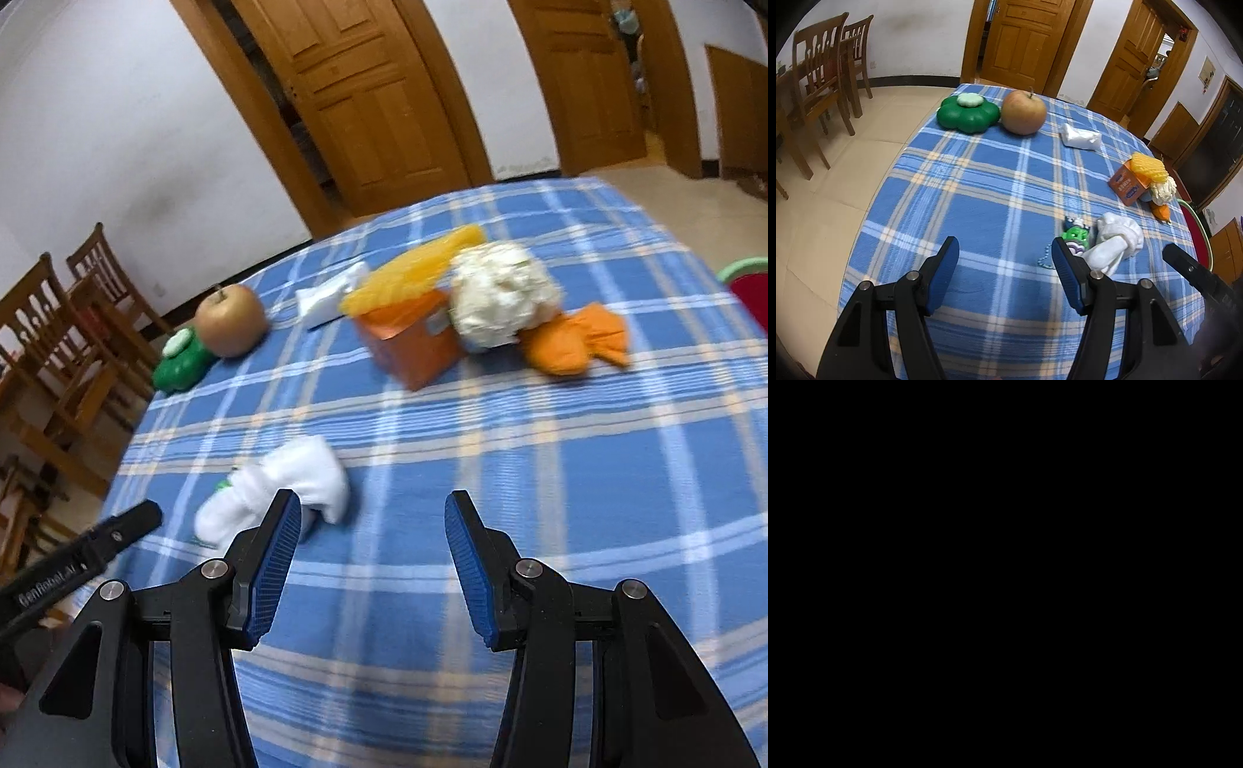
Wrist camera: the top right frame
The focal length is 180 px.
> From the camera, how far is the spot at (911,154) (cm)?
19cm
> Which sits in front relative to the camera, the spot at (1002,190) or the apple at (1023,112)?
the spot at (1002,190)
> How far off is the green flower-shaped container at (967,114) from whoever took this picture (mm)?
221mm
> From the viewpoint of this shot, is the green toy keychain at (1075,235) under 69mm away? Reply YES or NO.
NO
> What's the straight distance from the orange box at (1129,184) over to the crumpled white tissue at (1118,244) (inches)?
5in
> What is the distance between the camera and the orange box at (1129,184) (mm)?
205mm
